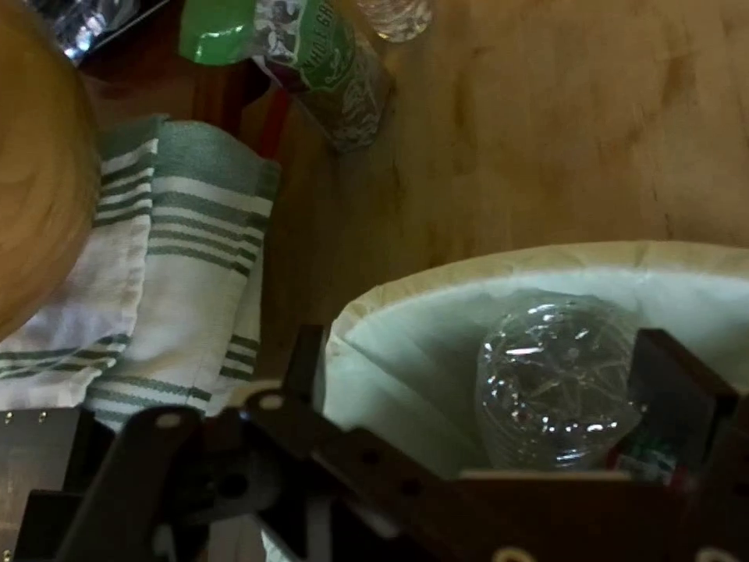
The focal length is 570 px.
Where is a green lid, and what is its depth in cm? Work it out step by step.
Pixel: (223, 48)
Edges: (180, 32), (253, 32)
Apparent span = 253 - 180 = 73 px
Real span ≈ 4.8 cm
Distance from the camera = focal length · real span / apparent span = 570 · 4.8 / 73 = 37.5 cm
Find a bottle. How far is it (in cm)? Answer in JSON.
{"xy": [296, 36], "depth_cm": 41.3}
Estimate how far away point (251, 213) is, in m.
0.411
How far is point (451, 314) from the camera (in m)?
0.246
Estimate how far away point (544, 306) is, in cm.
22.8
